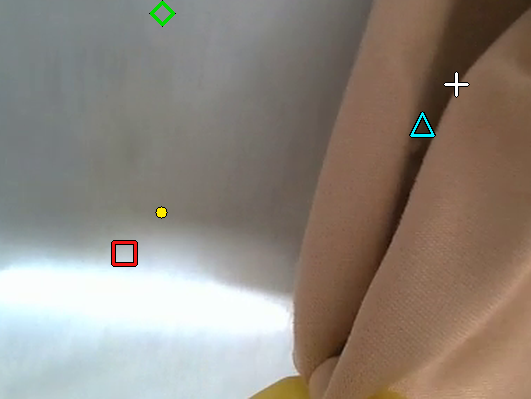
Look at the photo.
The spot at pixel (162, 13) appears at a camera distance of 9.9 cm.
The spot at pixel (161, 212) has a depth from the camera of 11.3 cm.
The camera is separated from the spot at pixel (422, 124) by 10.8 cm.
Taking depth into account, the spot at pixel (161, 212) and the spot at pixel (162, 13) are 3.8 cm apart.
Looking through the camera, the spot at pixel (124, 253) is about 11.4 cm away.
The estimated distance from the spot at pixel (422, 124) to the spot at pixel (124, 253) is 6.5 cm.
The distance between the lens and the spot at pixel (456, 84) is 11.2 cm.
